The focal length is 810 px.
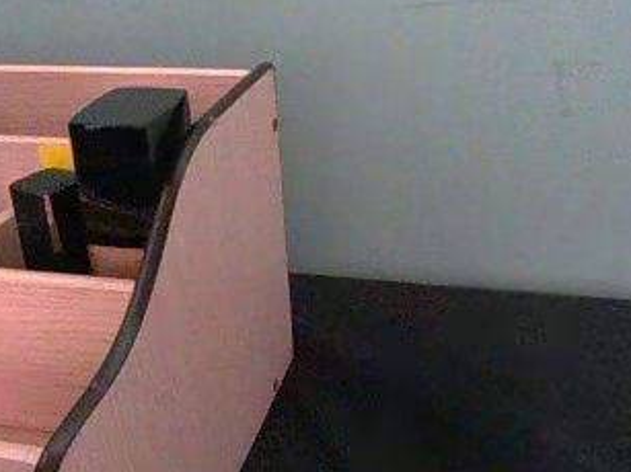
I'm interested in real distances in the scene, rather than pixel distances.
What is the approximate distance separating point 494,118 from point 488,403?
142 millimetres

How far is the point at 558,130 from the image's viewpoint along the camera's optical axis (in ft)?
1.290

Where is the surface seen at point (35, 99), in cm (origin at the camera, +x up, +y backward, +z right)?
(5.7, -34.1, -11.7)

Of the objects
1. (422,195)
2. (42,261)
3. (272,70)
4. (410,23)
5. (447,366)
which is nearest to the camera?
(42,261)

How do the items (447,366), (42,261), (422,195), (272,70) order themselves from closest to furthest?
(42,261), (272,70), (447,366), (422,195)

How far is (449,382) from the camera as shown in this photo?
0.350 m

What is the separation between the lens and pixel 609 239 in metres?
0.411

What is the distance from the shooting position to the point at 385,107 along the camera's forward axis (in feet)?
1.338

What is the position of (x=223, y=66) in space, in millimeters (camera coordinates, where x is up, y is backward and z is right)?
(86, -418, -47)

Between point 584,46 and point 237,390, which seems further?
point 584,46

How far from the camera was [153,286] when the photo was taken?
0.223m

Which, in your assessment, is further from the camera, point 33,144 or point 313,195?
point 313,195

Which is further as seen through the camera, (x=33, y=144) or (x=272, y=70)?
(x=272, y=70)

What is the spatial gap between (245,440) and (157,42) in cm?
21.6

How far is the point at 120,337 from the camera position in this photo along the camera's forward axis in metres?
0.212

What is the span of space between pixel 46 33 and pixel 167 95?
211mm

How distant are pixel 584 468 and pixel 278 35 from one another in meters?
0.245

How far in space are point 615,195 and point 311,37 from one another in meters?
0.168

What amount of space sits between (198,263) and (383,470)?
0.114 m

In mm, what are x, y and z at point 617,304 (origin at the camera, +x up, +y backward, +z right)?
(-34, -399, 149)

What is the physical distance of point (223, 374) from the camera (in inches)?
11.19

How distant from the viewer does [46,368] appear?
253 mm

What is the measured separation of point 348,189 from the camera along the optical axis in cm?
43.4
